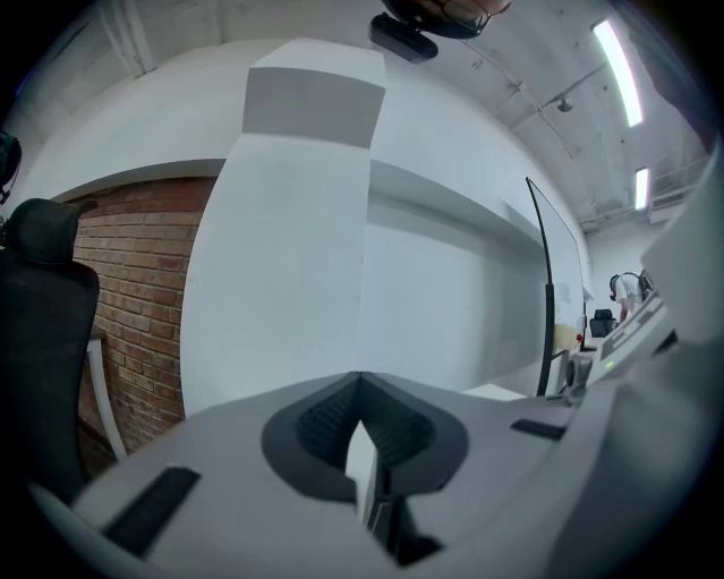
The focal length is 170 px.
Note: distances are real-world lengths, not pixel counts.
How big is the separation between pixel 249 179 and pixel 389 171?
1.438 feet

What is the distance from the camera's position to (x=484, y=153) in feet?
2.321

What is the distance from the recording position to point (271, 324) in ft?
1.074

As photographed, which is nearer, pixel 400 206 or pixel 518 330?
pixel 400 206

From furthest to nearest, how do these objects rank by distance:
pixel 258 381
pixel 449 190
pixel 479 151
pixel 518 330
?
pixel 518 330 > pixel 479 151 > pixel 449 190 > pixel 258 381

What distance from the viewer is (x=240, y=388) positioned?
0.293 metres

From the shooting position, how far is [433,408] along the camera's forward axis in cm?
6.2

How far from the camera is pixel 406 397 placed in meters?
0.074

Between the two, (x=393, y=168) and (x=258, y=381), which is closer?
(x=258, y=381)

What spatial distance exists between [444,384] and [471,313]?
0.355m

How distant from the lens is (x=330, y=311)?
1.188 ft

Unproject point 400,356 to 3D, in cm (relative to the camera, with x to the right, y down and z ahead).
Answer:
(14.3, 24.9, 60.2)

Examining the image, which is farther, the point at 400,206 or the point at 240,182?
the point at 400,206

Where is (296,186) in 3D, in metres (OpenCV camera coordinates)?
(-0.163, -0.256, 0.370)

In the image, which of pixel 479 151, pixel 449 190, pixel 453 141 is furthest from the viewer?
pixel 479 151

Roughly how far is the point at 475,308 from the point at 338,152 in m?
0.856

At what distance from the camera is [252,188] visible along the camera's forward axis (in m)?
0.341

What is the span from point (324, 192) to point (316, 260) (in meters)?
0.181

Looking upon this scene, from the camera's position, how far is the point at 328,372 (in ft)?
1.133

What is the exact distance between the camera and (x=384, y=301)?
602 mm

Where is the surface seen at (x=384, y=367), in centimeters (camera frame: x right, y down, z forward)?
(8.1, 28.2, 57.8)

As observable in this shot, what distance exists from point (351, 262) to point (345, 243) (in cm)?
4.9

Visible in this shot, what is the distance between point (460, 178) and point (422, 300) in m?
0.553
